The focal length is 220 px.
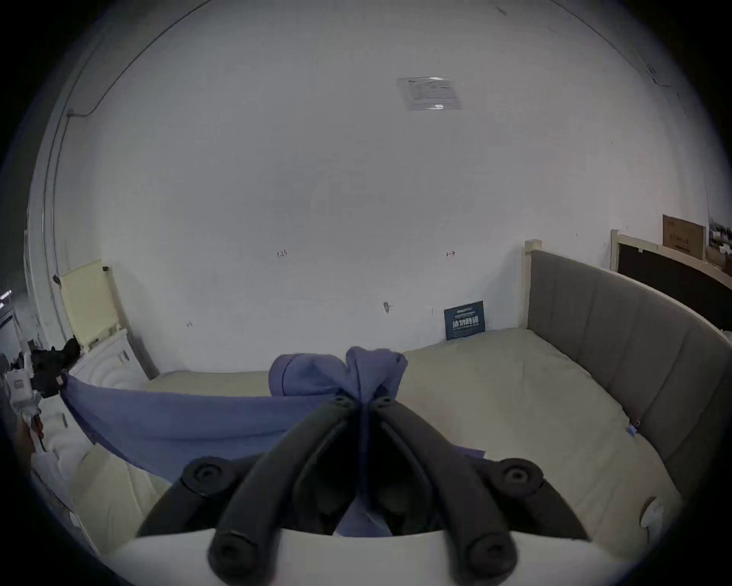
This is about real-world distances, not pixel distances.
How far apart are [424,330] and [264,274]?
67.1 centimetres

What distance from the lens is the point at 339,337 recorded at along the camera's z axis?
0.854 meters

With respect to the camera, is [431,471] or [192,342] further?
[192,342]

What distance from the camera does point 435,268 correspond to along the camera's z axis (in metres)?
0.772

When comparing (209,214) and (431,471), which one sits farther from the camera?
(209,214)

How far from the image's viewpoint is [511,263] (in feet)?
2.487

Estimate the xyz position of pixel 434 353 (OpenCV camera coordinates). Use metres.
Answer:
(0.257, 0.223, 0.766)

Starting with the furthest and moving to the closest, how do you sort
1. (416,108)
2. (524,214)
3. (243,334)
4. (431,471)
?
1. (243,334)
2. (524,214)
3. (416,108)
4. (431,471)

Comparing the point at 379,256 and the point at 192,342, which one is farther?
the point at 192,342

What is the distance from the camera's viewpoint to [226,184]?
66.8cm

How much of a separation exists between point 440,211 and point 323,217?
416 millimetres

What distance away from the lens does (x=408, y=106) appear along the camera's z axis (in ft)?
1.917

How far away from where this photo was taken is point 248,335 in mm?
858

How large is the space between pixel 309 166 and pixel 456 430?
910mm

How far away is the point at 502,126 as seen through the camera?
584mm

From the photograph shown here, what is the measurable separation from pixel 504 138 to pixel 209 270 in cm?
133.9

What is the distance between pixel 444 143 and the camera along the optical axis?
0.628 metres

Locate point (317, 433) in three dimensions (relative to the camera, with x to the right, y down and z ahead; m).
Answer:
(-0.018, 0.051, 0.068)

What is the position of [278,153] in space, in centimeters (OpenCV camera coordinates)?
(-31.9, -50.8, 64.1)

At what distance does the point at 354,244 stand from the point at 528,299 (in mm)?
730

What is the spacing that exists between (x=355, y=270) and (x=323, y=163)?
0.401 m

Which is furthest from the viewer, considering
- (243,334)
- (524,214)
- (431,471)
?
(243,334)

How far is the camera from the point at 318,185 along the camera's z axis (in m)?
0.684
